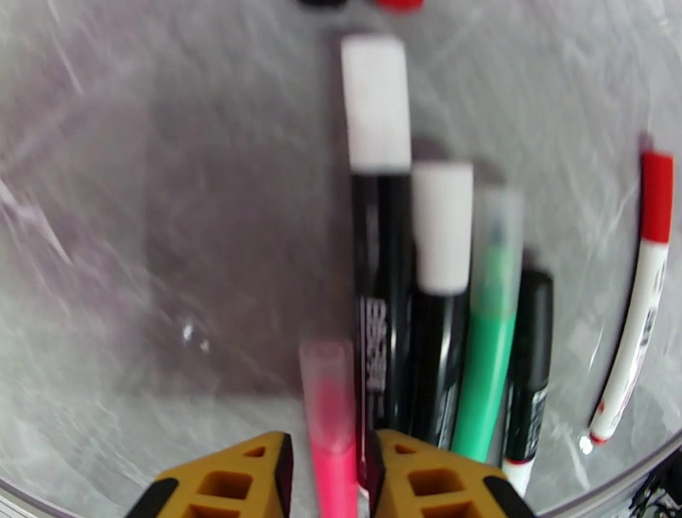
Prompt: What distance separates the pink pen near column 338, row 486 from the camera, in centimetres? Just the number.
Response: 10.7

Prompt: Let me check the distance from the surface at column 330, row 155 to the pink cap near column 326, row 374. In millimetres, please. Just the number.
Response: 59

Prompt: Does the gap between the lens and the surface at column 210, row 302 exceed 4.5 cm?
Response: yes

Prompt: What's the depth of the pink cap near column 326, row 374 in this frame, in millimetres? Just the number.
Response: 96

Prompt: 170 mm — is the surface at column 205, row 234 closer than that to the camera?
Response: yes

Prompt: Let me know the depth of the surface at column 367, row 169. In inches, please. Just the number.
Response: 3.1

